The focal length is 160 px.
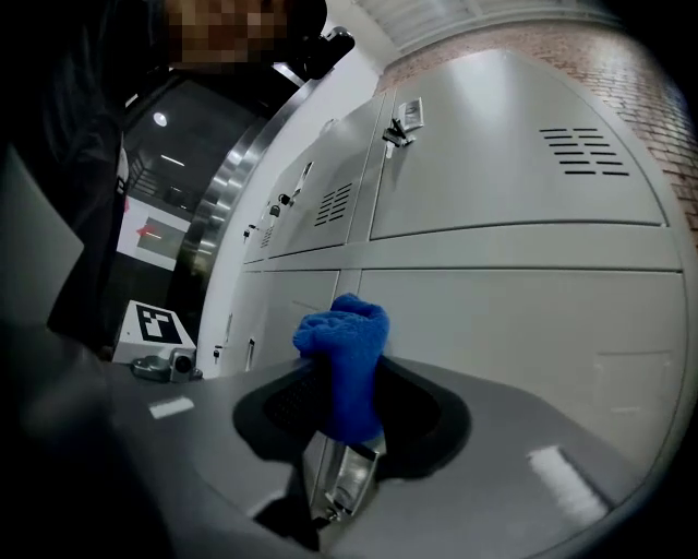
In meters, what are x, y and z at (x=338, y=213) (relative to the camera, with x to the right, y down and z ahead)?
(-0.017, -0.083, 0.213)

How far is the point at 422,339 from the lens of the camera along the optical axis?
0.326 feet

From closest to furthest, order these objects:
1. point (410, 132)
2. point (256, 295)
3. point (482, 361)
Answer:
point (482, 361)
point (410, 132)
point (256, 295)

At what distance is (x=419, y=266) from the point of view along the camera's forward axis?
117 millimetres

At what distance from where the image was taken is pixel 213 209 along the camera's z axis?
1.845ft

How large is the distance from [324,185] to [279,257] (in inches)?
6.39

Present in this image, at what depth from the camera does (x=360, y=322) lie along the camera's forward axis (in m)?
0.10

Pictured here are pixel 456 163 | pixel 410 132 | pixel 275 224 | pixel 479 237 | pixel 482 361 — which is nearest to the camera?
pixel 482 361

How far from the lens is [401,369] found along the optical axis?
7.7 centimetres

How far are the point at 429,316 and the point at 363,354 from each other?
0.162 feet

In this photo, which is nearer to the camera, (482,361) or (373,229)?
(482,361)

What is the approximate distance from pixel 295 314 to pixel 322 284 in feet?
0.21

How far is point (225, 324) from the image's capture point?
0.56 metres

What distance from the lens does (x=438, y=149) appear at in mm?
133

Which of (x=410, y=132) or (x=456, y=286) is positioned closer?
(x=456, y=286)

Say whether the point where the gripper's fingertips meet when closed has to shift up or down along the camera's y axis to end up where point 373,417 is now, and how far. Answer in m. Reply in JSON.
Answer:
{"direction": "down", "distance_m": 0.041}

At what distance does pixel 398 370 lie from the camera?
7.7cm

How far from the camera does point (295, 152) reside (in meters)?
0.73

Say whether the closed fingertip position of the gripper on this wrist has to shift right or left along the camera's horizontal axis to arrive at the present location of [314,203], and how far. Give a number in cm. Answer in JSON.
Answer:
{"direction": "left", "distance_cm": 5.9}

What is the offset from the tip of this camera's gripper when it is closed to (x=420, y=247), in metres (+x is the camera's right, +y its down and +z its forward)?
(0.060, -0.075, 0.014)

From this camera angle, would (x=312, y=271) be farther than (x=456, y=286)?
Yes

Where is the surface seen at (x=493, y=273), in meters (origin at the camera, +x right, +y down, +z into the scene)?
(0.086, -0.001, 0.081)

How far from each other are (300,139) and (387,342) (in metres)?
1.08

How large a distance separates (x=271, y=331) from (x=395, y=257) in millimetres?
230

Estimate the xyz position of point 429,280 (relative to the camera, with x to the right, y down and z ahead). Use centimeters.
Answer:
(5.4, 0.3, 10.9)

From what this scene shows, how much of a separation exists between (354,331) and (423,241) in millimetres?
84

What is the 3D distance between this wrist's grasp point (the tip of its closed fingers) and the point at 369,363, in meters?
0.02
